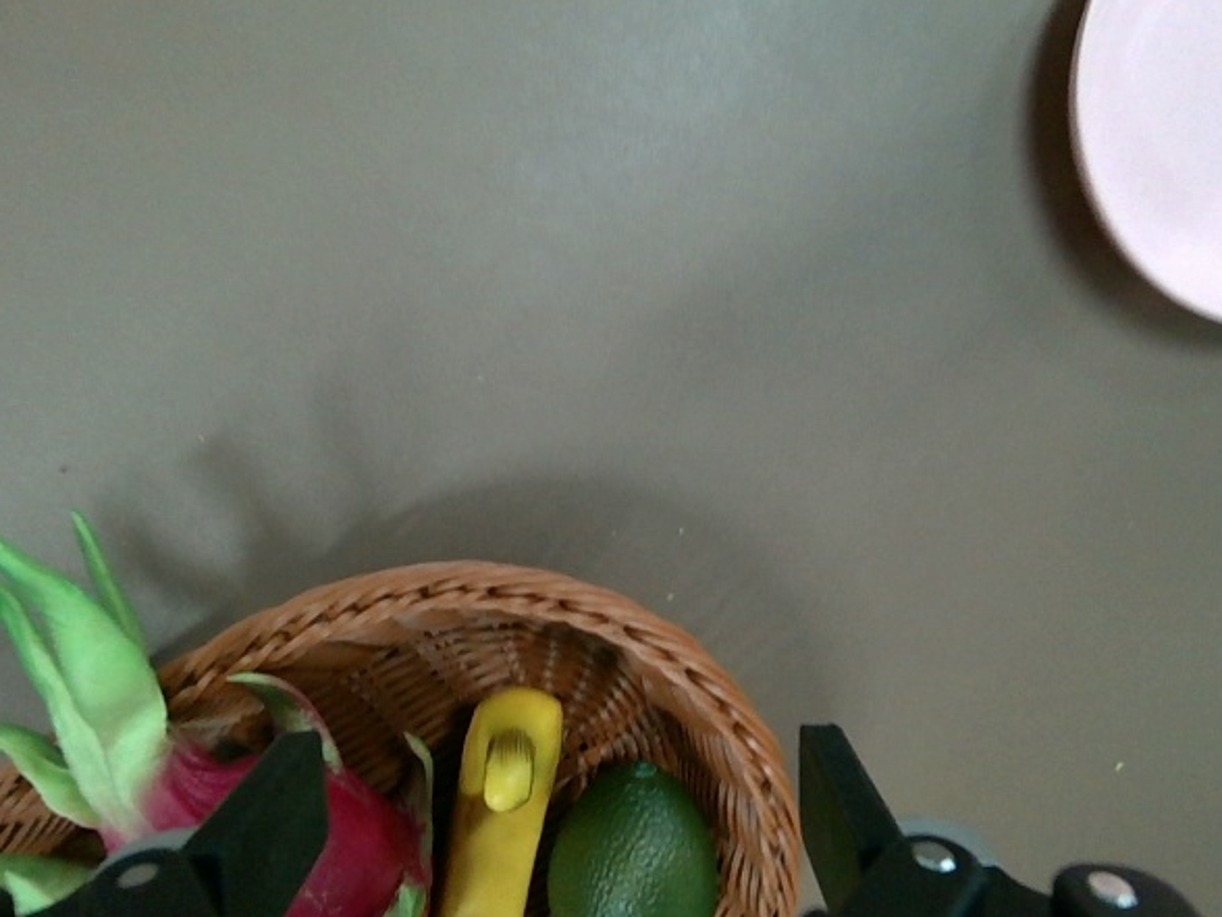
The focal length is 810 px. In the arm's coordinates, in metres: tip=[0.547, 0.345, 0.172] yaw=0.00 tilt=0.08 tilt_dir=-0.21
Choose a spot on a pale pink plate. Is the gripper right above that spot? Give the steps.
Pale pink plate: at (1177, 44)
Where the gripper would land: (555, 583)
Gap right in the picture ≈ 0.264 m
Gap up in the picture ≈ 0.201 m
Picture right, in the arm's axes = (cos(yaw), sin(yaw)) = (cos(0.00), sin(0.00)) = (1.000, 0.000)
Picture up, in the arm's axes = (-sin(yaw), cos(yaw)) = (0.000, 1.000)
Move = gap right × picture right + gap up × picture up = 0.264 × (1.000, 0.000) + 0.201 × (0.000, 1.000) = (0.264, 0.201) m
Target = tip + move = (0.547, 0.345) + (0.264, 0.201) = (0.811, 0.546) m
Length of the move = √(0.264² + 0.201²) = 0.332 m
Lined up (within 0.02 m)? 0.332 ≥ 0.02, so no
